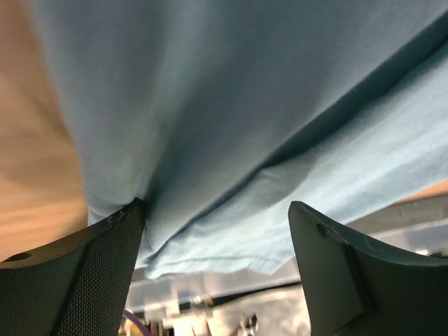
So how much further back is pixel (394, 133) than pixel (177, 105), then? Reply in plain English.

Just about 1.3in.

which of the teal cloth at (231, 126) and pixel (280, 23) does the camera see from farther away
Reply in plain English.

The more distant is the teal cloth at (231, 126).

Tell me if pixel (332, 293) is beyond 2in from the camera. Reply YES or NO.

YES

